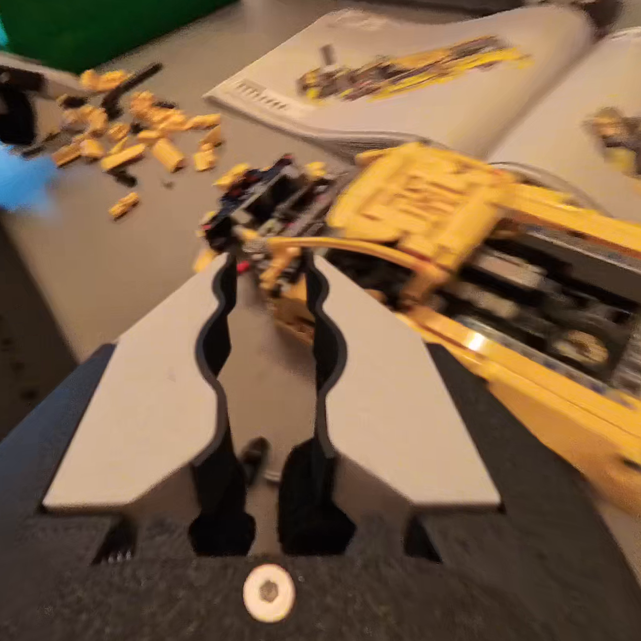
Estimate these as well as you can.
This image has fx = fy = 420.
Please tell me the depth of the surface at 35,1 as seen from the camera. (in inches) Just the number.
15

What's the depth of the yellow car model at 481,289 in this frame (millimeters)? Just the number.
202

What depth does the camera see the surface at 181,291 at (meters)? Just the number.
0.11

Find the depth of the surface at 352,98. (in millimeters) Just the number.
349

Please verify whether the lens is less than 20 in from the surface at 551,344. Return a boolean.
true

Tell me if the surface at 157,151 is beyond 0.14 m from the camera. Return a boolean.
true

